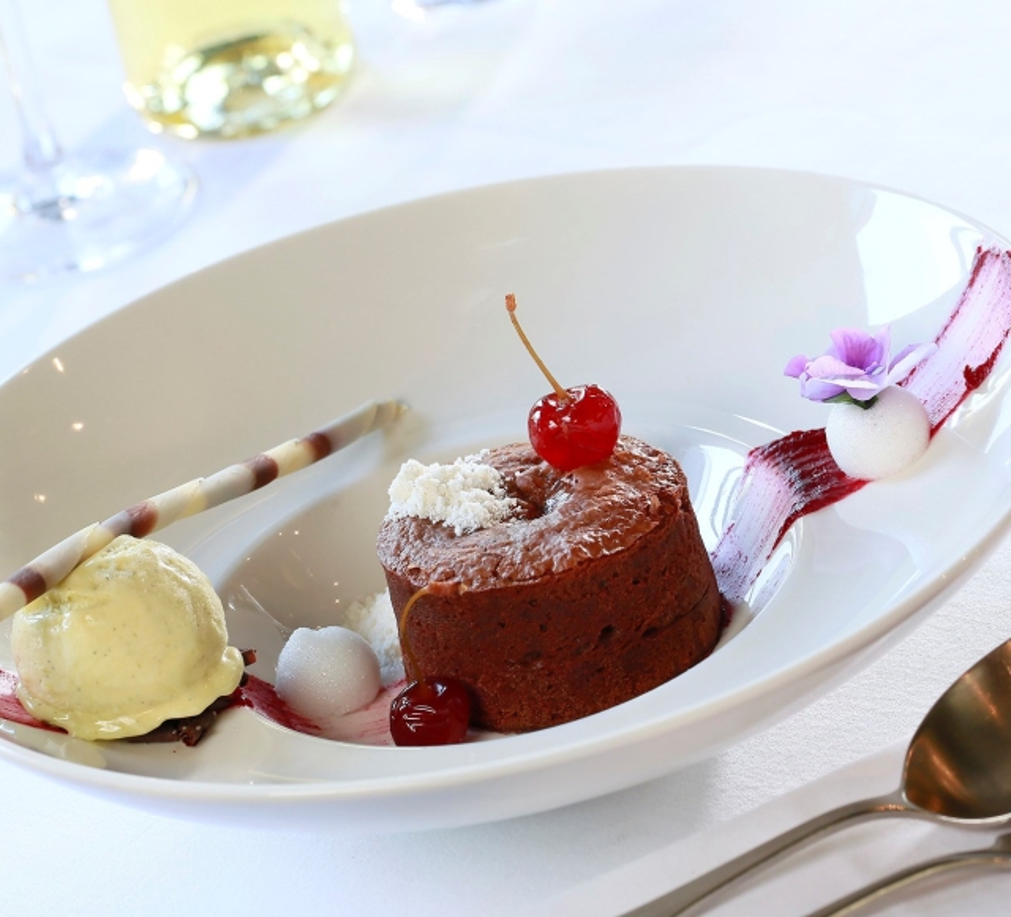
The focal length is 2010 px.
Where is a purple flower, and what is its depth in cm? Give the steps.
Location: (855, 366)
Endpoints: (785, 375), (935, 348)
Size in pixels = sqrt((935 - 785)^2 + (375 - 348)^2) = 152 px
Actual size: about 3.4 cm
Depth = focal length * actual size / size in pixels = 2010 * 3.4 / 152 = 45.0 cm
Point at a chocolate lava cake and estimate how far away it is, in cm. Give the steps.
Location: (561, 588)
Endpoints: (409, 630), (703, 550)
Size in pixels = sqrt((703 - 409)^2 + (630 - 550)^2) = 305 px
Actual size: about 6.7 cm
Depth = focal length * actual size / size in pixels = 2010 * 6.7 / 305 = 44.2 cm
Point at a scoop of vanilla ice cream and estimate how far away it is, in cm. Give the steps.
Location: (124, 644)
Endpoints: (18, 675), (223, 614)
Size in pixels = sqrt((223 - 18)^2 + (675 - 614)^2) = 214 px
Actual size: about 4.5 cm
Depth = focal length * actual size / size in pixels = 2010 * 4.5 / 214 = 42.3 cm
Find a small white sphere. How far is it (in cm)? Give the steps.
Location: (327, 672)
Endpoints: (278, 671), (378, 672)
Size in pixels = sqrt((378 - 278)^2 + (672 - 671)^2) = 100 px
Actual size: about 2.3 cm
Depth = focal length * actual size / size in pixels = 2010 * 2.3 / 100 = 46.2 cm
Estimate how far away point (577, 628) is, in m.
0.435
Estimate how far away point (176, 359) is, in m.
0.533
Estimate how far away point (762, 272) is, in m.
0.511
